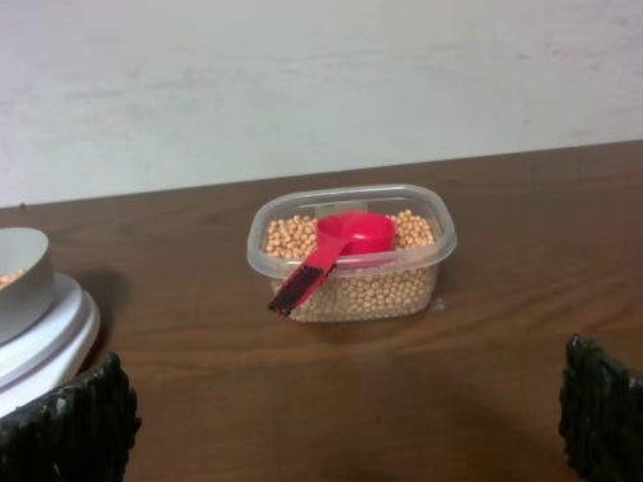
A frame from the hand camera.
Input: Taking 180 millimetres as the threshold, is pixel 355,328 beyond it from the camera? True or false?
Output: true
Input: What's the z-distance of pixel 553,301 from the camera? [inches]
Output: 13.6 inches from the camera.
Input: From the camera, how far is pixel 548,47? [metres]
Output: I'd estimate 0.538 metres.
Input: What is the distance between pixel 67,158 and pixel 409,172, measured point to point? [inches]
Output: Roughly 18.2 inches in a straight line.
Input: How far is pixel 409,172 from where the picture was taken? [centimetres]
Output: Approximately 58.9 centimetres.
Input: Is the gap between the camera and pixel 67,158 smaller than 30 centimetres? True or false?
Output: false
